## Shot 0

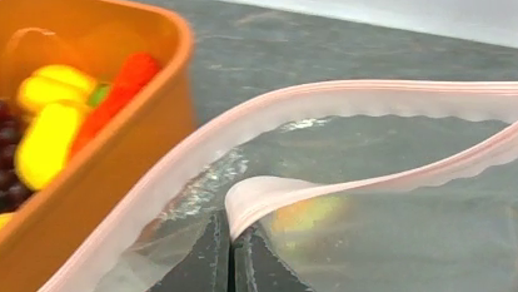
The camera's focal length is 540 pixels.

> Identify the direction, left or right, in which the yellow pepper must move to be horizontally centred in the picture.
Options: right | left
right
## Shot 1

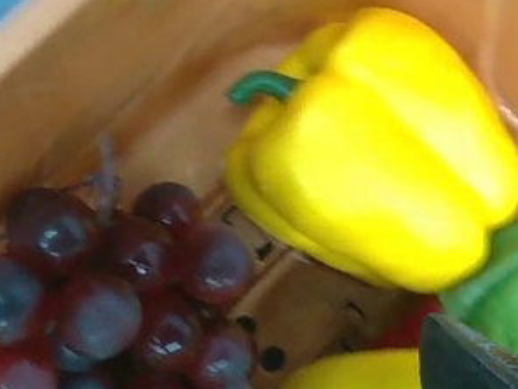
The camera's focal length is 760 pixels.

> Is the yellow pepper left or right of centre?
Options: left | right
right
